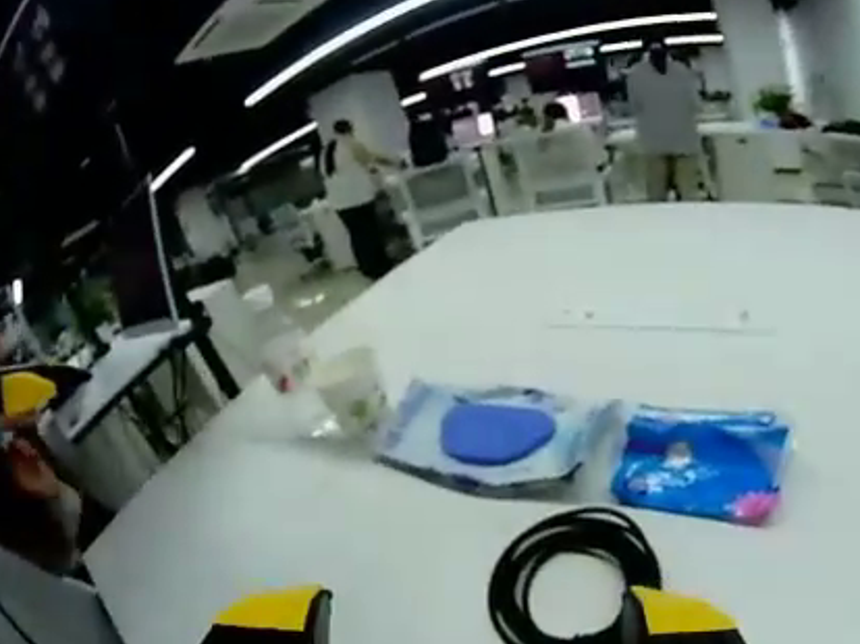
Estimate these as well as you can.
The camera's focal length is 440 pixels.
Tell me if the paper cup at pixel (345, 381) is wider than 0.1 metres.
No.

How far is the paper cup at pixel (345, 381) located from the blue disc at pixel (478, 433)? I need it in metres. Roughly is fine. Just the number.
0.13

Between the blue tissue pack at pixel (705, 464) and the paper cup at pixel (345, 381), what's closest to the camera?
blue tissue pack

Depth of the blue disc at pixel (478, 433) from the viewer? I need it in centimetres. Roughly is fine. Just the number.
40

